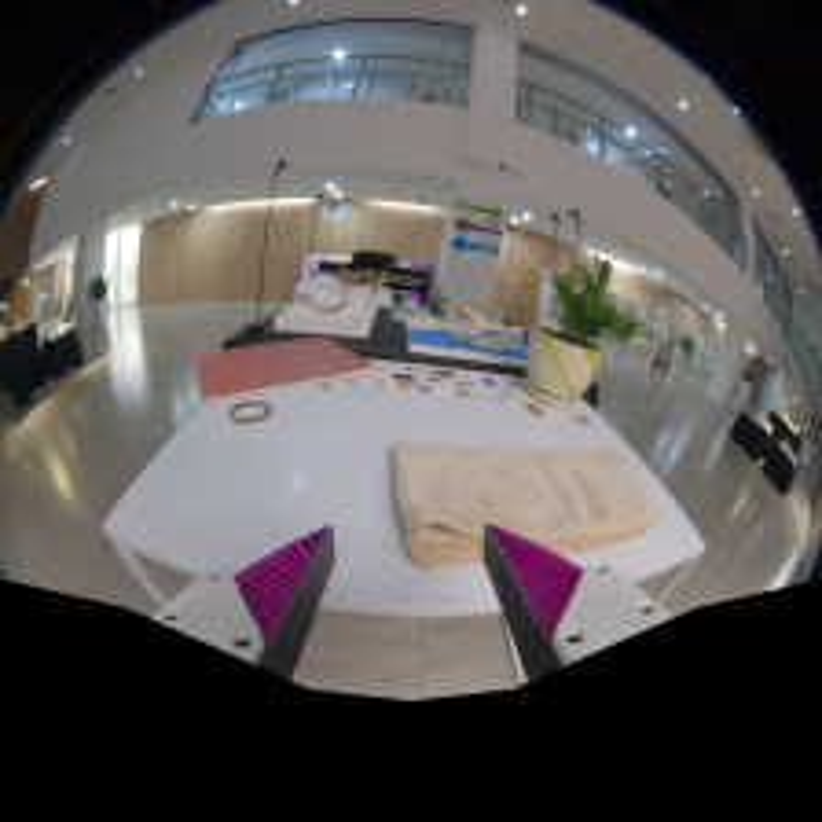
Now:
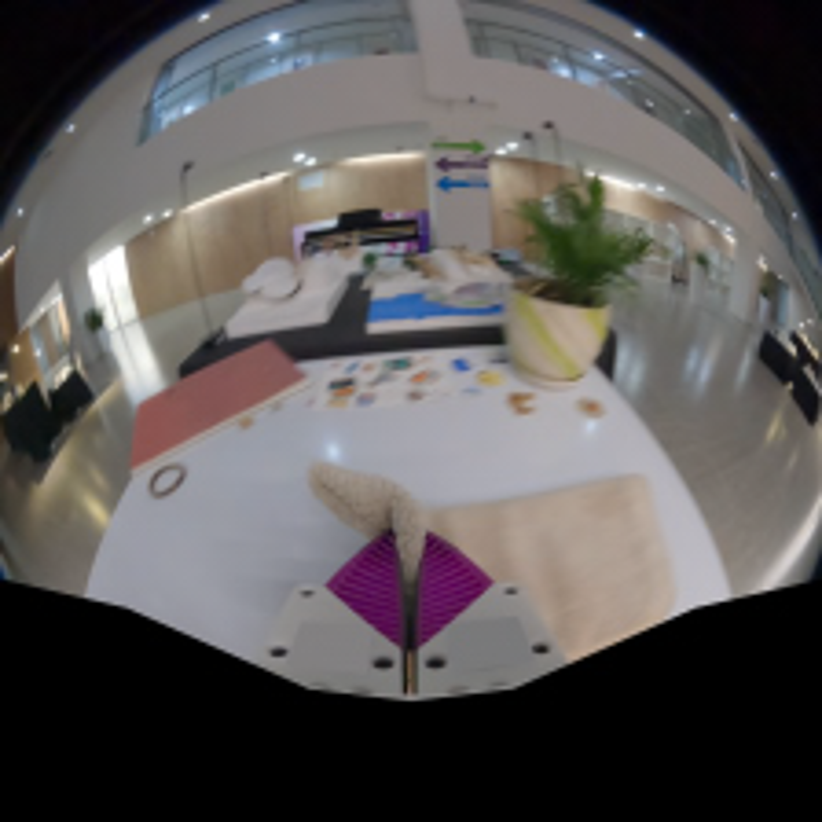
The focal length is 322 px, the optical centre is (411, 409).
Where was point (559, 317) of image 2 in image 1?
[568, 352]
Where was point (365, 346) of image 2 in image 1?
[409, 359]
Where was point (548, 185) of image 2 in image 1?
[550, 260]
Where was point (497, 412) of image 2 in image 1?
[520, 412]
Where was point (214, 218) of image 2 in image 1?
[233, 224]
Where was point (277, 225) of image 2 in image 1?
[291, 248]
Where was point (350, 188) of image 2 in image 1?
[367, 229]
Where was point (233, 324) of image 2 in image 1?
[280, 319]
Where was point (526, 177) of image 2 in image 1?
[532, 250]
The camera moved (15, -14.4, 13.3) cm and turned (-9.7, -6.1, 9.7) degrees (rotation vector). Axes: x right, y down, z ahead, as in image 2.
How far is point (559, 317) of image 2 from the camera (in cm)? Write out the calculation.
Match in image 1: (568, 352)
Lens distortion: too large to triangulate
Depth ~ 39.2 cm
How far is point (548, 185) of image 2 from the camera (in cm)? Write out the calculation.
Match in image 1: (550, 260)
Lens distortion: too large to triangulate
Depth ~ 415.5 cm
